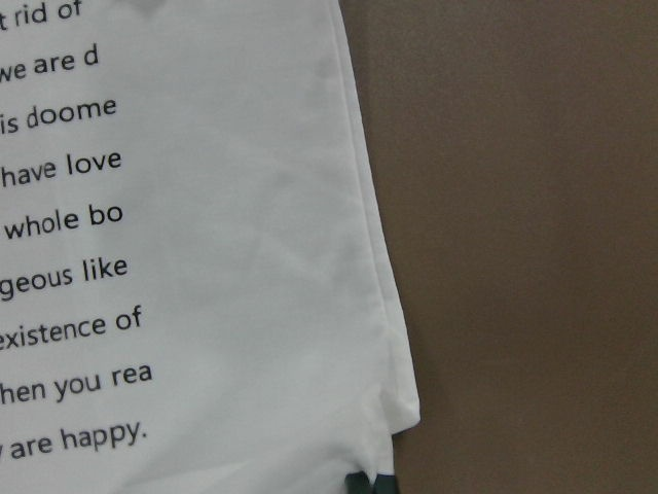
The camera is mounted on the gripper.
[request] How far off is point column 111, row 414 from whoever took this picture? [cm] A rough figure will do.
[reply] Approximately 19 cm.
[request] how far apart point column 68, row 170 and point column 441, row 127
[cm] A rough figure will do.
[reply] Somewhere around 16 cm.
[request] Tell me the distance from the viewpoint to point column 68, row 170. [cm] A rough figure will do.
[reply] Roughly 20 cm from the viewpoint.
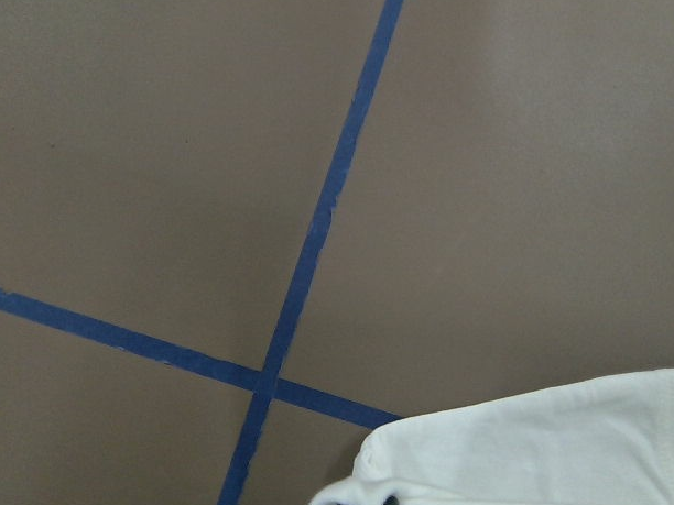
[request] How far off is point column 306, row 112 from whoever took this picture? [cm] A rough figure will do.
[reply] Approximately 27 cm.
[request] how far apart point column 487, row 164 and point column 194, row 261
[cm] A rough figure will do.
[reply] Somewhere around 16 cm.
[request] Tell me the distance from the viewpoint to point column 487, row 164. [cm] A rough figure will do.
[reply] Roughly 28 cm from the viewpoint.
